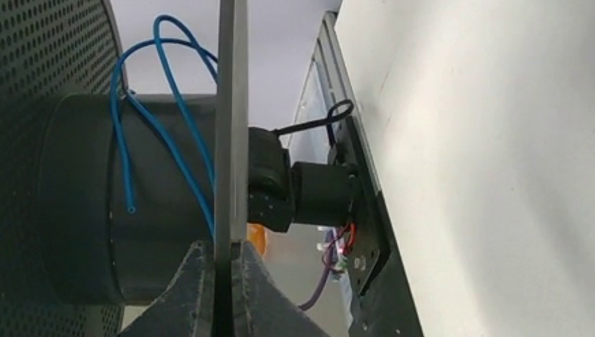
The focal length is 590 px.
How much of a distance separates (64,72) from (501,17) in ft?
0.916

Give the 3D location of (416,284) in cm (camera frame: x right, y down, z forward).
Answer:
(8.7, 8.7, 45.0)

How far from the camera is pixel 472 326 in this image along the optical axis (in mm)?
367

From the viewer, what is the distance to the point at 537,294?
314 mm

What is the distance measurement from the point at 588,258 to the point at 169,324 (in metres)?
0.247

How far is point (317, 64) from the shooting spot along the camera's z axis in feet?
2.679

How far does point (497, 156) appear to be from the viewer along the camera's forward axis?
1.200ft

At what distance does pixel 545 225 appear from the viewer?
314 millimetres

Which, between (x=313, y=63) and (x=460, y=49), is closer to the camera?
(x=460, y=49)

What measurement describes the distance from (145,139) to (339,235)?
45.2 cm

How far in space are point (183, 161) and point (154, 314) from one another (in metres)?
0.100

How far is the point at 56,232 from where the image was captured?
0.184m

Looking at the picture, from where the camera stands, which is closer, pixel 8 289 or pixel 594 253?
pixel 8 289

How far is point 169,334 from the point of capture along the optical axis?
0.270 feet

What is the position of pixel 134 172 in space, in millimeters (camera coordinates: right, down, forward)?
(-54, 1, 190)

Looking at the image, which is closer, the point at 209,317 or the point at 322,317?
the point at 209,317

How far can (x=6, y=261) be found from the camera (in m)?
0.162
